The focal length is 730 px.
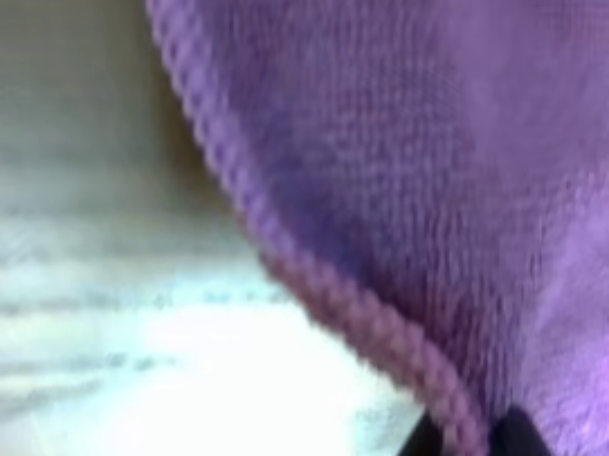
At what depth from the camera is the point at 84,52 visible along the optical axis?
114 mm

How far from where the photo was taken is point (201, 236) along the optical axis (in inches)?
4.90

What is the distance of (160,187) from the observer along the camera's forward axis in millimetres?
121

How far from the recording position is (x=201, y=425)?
13.6 centimetres

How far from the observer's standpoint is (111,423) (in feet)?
0.44

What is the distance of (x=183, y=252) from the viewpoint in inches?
4.92

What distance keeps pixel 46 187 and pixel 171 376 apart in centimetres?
3.7

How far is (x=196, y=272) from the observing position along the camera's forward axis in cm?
12.6

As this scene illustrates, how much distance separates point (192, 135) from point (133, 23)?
1.8cm

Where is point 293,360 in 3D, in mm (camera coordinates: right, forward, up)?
(-1, 133, -23)

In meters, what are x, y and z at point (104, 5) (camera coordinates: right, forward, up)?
(-0.028, 0.112, 0.032)

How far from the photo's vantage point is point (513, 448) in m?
0.08

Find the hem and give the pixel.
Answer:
(333, 299)
